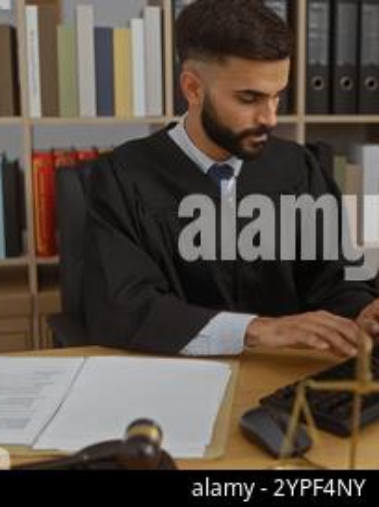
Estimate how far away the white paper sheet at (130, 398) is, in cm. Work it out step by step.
Edges: (34, 448), (232, 366)
Real size ≈ 30.7 cm
Size in pixels = √((232 - 34)² + (448 - 366)²) = 214 px
Focal length ≈ 820 px
Depth = focal length × real size / size in pixels = 820 × 30.7 / 214 = 117.6 cm
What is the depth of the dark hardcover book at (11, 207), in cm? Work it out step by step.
Edges: (11, 160), (15, 256)
Real size ≈ 29.5 cm
Size in pixels = √((15 - 11)² + (256 - 160)²) = 96 px
Depth = focal length × real size / size in pixels = 820 × 29.5 / 96 = 252.0 cm
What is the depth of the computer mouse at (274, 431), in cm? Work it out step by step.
Edges: (245, 412), (307, 452)
Real size ≈ 9.5 cm
Size in pixels = √((307 - 245)² + (452 - 412)²) = 74 px
Depth = focal length × real size / size in pixels = 820 × 9.5 / 74 = 105.3 cm
